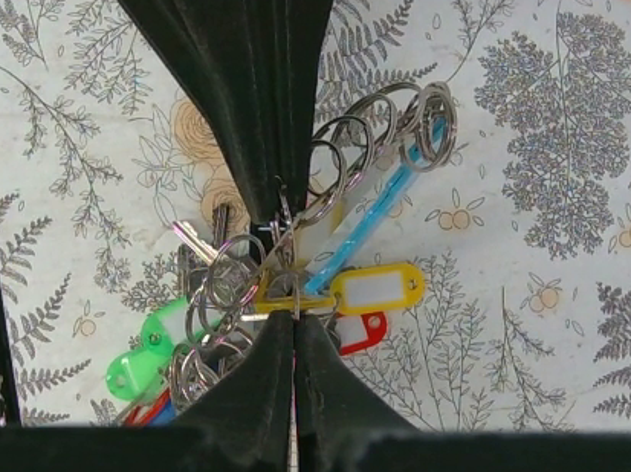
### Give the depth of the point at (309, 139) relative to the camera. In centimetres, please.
approx. 13.6 centimetres

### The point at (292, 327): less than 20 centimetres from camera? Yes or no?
yes

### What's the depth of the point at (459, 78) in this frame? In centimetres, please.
approx. 31.2 centimetres

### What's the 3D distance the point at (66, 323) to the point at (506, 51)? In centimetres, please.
approx. 26.1 centimetres

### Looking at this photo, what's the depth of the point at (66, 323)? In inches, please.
approx. 11.1 inches

